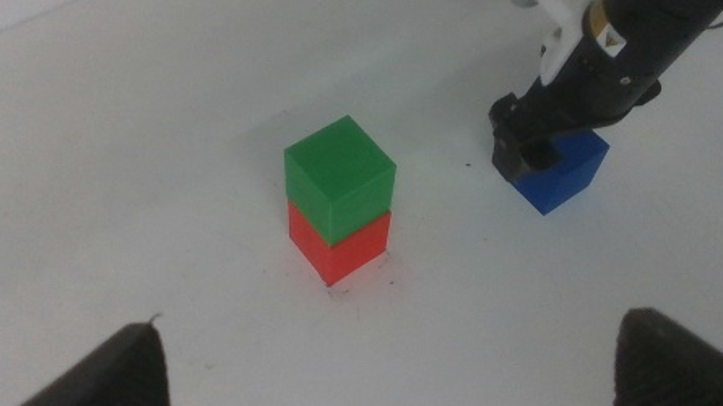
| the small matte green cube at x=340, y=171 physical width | 66 millimeters |
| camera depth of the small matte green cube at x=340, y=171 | 444 millimeters |
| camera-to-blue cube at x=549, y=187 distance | 537 millimeters |
